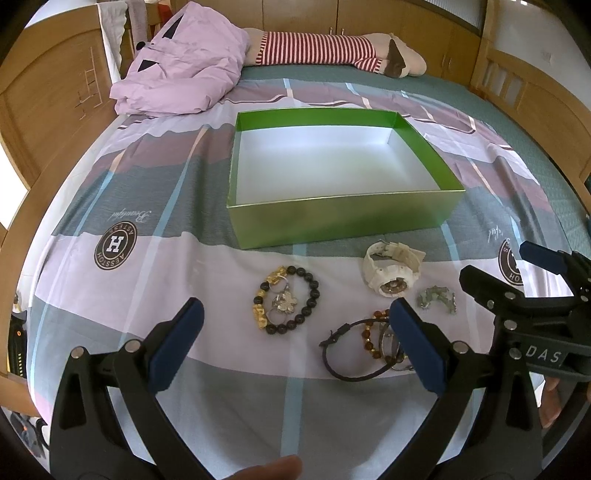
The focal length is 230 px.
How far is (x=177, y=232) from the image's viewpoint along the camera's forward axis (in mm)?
266

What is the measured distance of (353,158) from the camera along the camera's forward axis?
0.357m

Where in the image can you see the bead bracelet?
(286, 305)

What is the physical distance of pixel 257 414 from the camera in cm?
15.4

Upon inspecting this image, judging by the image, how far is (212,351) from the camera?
0.612ft

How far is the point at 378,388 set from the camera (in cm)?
16.7

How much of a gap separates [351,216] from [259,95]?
0.495 m

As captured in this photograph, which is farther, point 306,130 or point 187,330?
point 306,130

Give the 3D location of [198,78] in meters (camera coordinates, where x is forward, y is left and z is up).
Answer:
(0.461, 0.261, 0.420)

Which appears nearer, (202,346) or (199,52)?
(202,346)

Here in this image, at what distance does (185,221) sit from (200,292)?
0.101 m

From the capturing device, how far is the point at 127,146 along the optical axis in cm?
40.3

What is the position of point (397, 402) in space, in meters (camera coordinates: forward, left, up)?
(0.156, -0.096, -0.159)

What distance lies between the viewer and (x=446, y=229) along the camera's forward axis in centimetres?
27.7

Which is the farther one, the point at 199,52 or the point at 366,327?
the point at 199,52

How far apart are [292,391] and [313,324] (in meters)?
0.069

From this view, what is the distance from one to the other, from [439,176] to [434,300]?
6.69 inches

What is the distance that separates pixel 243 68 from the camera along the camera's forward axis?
75.1 cm
